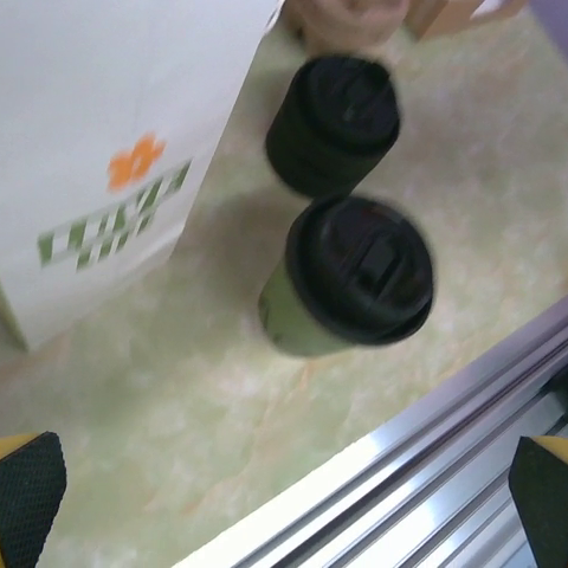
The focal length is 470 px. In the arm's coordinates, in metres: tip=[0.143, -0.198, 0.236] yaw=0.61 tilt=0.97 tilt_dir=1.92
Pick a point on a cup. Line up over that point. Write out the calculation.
Cup: at (349, 284)
Going straight down, the gripper lands at: (159, 466)
Error right in the picture ~ 0.068 m
Error up in the picture ~ 0.081 m
Picture right, in the arm's axes = (cos(yaw), sin(yaw)) = (cos(0.61), sin(0.61)) = (0.820, 0.573)
Picture up, in the arm's axes = (-sin(yaw), cos(yaw)) = (-0.573, 0.820)
Move = error right * picture right + error up * picture up = 0.068 * (0.820, 0.573) + 0.081 * (-0.573, 0.820) = (0.009, 0.105) m
New position = tip + move = (0.143, -0.198) + (0.009, 0.105) = (0.152, -0.093) m
Distance to move = sqrt(0.009**2 + 0.105**2) = 0.105 m
Already lined up (within 0.02 m)? 0.105 >= 0.02, so no
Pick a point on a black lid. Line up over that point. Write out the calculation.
Black lid: at (347, 94)
Going straight down, the gripper lands at: (159, 466)
Error right in the picture ~ 0.090 m
Error up in the picture ~ 0.244 m
Picture right, in the arm's axes = (cos(yaw), sin(yaw)) = (cos(0.61), sin(0.61)) = (0.820, 0.573)
Picture up, in the arm's axes = (-sin(yaw), cos(yaw)) = (-0.573, 0.820)
Move = error right * picture right + error up * picture up = 0.090 * (0.820, 0.573) + 0.244 * (-0.573, 0.820) = (-0.066, 0.252) m
New position = tip + move = (0.143, -0.198) + (-0.066, 0.252) = (0.077, 0.054) m
Distance to move = sqrt((-0.066)**2 + 0.252**2) = 0.260 m
Already lined up (within 0.02 m)? 0.260 >= 0.02, so no
